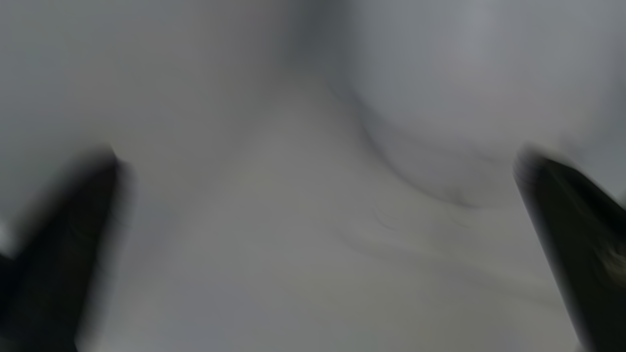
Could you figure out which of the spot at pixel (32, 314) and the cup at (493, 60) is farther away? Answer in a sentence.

The cup at (493, 60) is deeper.

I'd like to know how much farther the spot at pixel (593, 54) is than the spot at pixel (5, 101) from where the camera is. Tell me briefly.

by 3.9 cm

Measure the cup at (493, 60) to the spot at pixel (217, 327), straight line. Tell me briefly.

10.7 cm

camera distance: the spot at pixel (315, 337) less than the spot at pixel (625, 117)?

Yes.

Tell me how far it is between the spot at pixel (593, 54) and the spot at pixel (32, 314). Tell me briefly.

Roughly 13.9 cm in a straight line.

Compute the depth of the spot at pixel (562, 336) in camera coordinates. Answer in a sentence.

I'd say 14.7 cm.

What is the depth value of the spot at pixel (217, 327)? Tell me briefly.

Approximately 15.2 cm.

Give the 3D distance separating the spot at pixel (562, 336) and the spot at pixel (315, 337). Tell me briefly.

Around 6.8 cm.

